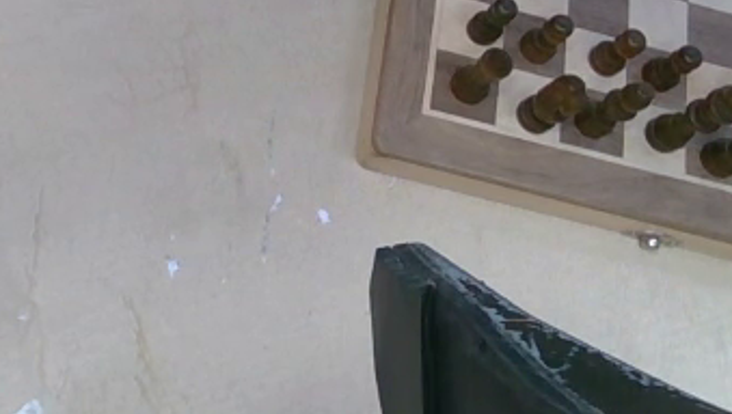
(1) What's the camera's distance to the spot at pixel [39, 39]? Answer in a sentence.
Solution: Along the camera's viewing axis, the spot at pixel [39, 39] is 39.4 centimeters out.
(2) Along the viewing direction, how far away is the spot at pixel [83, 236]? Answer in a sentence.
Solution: The camera is separated from the spot at pixel [83, 236] by 38.0 centimeters.
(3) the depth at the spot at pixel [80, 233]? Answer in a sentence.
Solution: The range from the camera to the spot at pixel [80, 233] is 38.0 centimeters.
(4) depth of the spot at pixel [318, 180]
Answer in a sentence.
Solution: The spot at pixel [318, 180] lies at roughly 42.0 centimeters from the camera.
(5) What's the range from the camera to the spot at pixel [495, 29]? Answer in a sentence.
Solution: From the viewpoint of this photo, the spot at pixel [495, 29] is 43.1 centimeters away.
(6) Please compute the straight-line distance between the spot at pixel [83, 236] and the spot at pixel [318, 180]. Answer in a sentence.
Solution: The spot at pixel [83, 236] and the spot at pixel [318, 180] are 10.7 centimeters apart.
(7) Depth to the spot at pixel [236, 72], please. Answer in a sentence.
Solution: In this image, the depth of the spot at pixel [236, 72] is roughly 42.0 centimeters.
